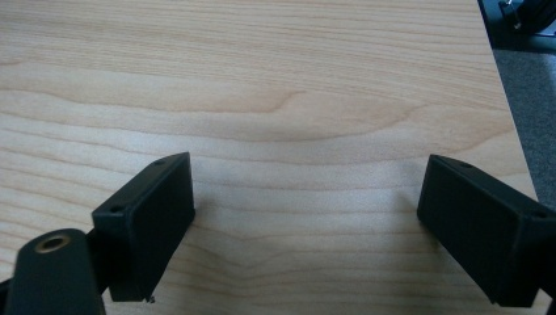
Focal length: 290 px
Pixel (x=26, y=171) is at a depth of 136mm.
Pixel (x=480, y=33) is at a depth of 171mm.
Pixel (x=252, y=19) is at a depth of 178mm.
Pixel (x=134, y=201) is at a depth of 63mm.
